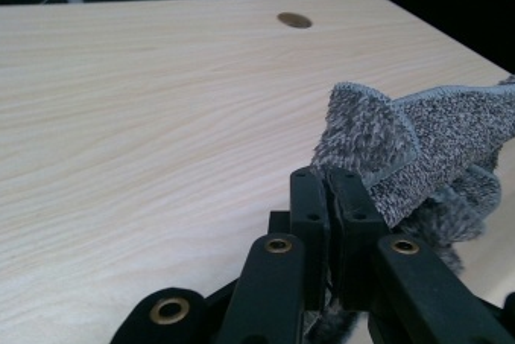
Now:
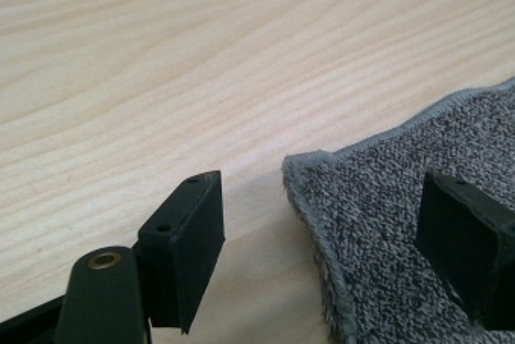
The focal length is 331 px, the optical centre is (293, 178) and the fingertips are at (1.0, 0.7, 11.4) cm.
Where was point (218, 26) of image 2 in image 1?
[147, 128]
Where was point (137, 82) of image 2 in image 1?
[90, 160]
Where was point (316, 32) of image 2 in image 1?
[211, 132]
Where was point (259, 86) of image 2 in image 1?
[170, 162]
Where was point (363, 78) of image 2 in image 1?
[237, 159]
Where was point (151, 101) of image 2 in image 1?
[98, 170]
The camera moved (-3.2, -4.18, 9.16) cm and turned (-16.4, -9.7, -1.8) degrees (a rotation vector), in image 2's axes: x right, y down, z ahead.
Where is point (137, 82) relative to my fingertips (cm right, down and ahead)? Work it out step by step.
In image 1: (90, 160)
Lens distortion: small
Without the rotation = (90, 160) rotated by (16.4, 9.7, 1.8) degrees = (154, 61)
Parallax in y = 61 - 82 = -21 px
Pixels from centre = 61 - 178 = -117 px
Depth = (focal length × move down - pixels from centre × move ahead) / parallax = (331 × (-4.18) - (-117) × 9.16) / (-21) = (-1383.58 - (-1071.72)) / (-21) = -311.86 / (-21) = 14.9 cm
Right of the camera = (x - centre x) × depth / focal length = (137 - 293) × 14.9 / 331 = -7.0 cm
Down from the camera = (y - centre y) × depth / focal length = (82 - 178) × 14.9 / 331 = -4.3 cm
Offset = (right, down, depth) - fingertips = (-7.0, -4.3, 14.9) - (1.0, 0.7, 11.4) = (-8.0, -5.0, 3.5) cm
Between the fingers? no
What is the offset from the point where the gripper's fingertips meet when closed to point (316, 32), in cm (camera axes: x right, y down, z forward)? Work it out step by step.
In image 1: (211, 132)
Lens distortion: small
Without the rotation = (211, 132) rotated by (16.4, 9.7, 1.8) degrees = (268, 29)
Parallax in x = 268 - 316 = -48 px
Pixels from centre = 268 - 293 = -25 px
Depth = (focal length × move right - pixels from centre × move ahead) / parallax = (331 × (-3.2) - (-25) × 9.16) / (-48) = (-1059.2 - (-229)) / (-48) = -830.2 / (-48) = 17.3 cm
Right of the camera = (x - centre x) × depth / focal length = (316 - 293) × 17.3 / 331 = 1.2 cm
Down from the camera = (y - centre y) × depth / focal length = (32 - 178) × 17.3 / 331 = -7.6 cm
Offset = (right, down, depth) - fingertips = (1.2, -7.6, 17.3) - (1.0, 0.7, 11.4) = (0.2, -8.3, 5.9) cm
Between the fingers? no
